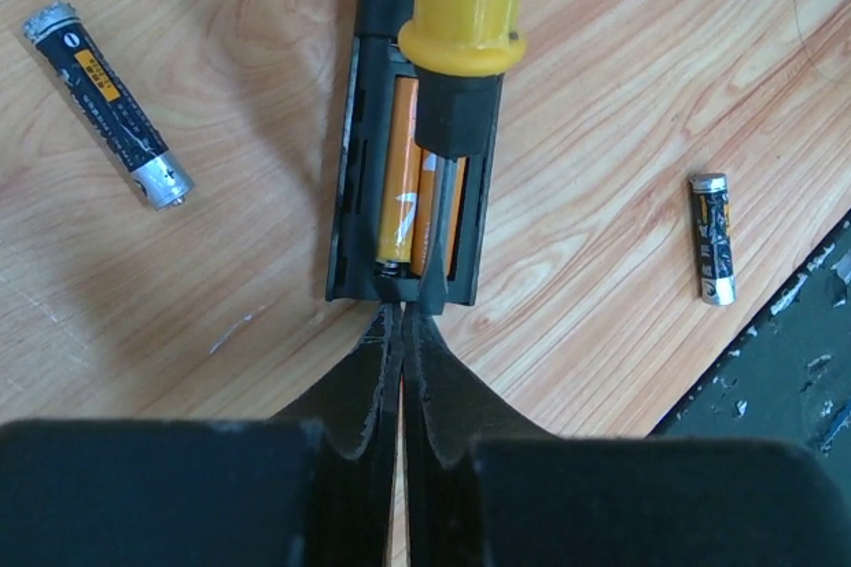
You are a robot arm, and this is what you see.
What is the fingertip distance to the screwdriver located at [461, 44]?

From the fingertips, the distance to the screwdriver located at [461, 44] comes to 8.2 cm.

